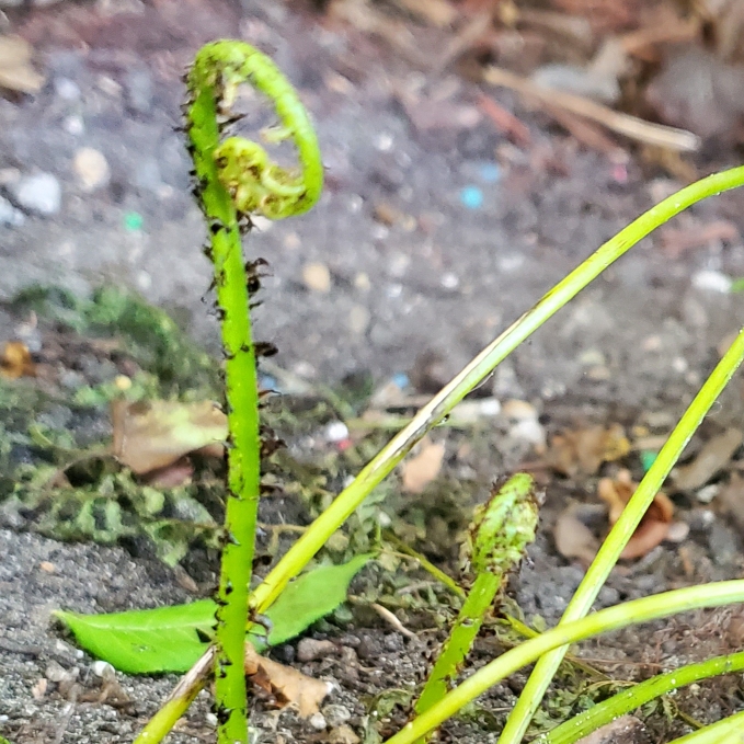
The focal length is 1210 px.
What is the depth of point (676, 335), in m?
0.228
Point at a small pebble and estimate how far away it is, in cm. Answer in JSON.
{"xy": [38, 193], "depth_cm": 22.3}
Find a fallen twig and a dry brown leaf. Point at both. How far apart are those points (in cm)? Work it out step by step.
Fallen twig: at (597, 113), depth ~ 27.5 cm
Dry brown leaf: at (163, 432), depth ~ 17.3 cm
Difference in the image plane ~ 10.6 cm
Depth difference = 27.5 - 17.3 = 10.2 cm
Straight-line distance = sqrt(difference in the image plane**2 + depth difference**2) = sqrt(10.6**2 + 10.2**2) = 14.7 cm
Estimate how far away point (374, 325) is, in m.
0.223
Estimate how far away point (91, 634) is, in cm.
14.3
